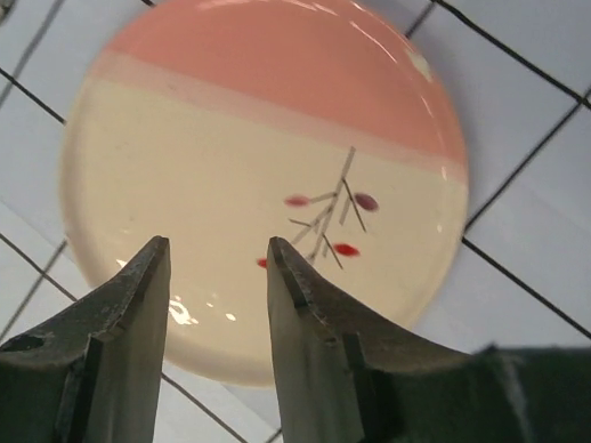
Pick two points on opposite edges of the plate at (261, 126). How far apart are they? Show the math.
Physical span ≈ 21.0 cm
Edge pixels: (73, 253), (448, 96)
Span in the image = √((448 − 73)² + (253 − 96)²) = 407 px
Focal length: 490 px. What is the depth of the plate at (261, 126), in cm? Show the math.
Depth = focal length × physical span ÷ span in the image = 490 × 21.0 ÷ 407 = 25.3 cm
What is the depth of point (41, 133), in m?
0.29
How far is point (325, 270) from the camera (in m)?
0.25
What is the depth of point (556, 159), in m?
0.23
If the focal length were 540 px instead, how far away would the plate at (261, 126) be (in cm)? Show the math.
Depth = focal length × physical span ÷ span in the image = 540 × 21.0 ÷ 407 = 27.9 cm
